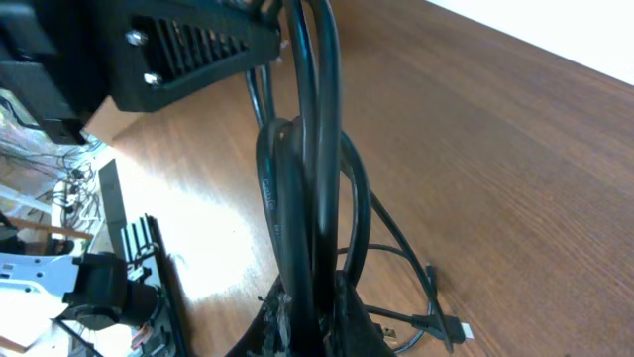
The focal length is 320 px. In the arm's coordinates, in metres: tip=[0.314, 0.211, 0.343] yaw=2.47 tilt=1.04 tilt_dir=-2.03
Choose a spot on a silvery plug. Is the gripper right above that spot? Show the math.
Silvery plug: at (461, 331)
Where the gripper would land: (313, 295)
Error right in the picture ≈ 0.055 m
Error up in the picture ≈ 0.031 m (measured in the arm's xy plane; from this camera angle, the point appears below the landing spot)
Picture right, in the arm's axes = (cos(yaw), sin(yaw)) = (cos(2.47), sin(2.47)) = (-0.783, 0.622)
Picture up, in the arm's axes = (-sin(yaw), cos(yaw)) = (-0.622, -0.783)
Move = error right · picture right + error up · picture up = 0.055 · (-0.783, 0.622) + 0.031 · (-0.622, -0.783) = (-0.062, 0.010) m
New position = tip + move = (0.314, 0.211) + (-0.062, 0.010) = (0.252, 0.221) m
Distance to move = √((-0.062)² + 0.010²) = 0.063 m
Lined up (within 0.02 m)? 0.063 ≥ 0.02, so no
